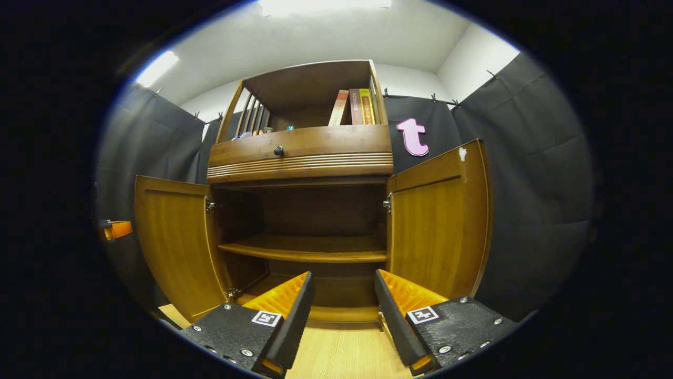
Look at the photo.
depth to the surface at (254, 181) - 16.9in
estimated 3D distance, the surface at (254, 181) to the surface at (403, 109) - 44.0in
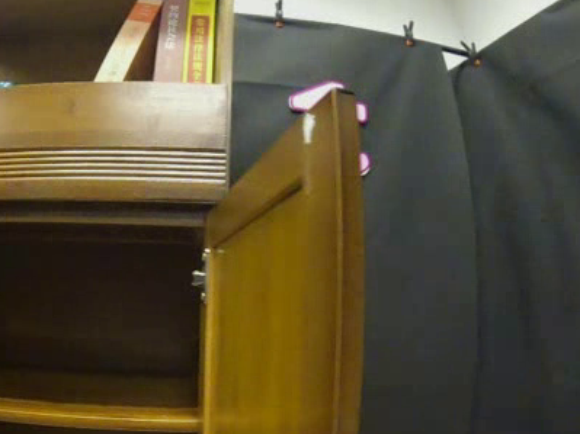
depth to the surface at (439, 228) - 44.4in
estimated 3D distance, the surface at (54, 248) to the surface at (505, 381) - 40.1in
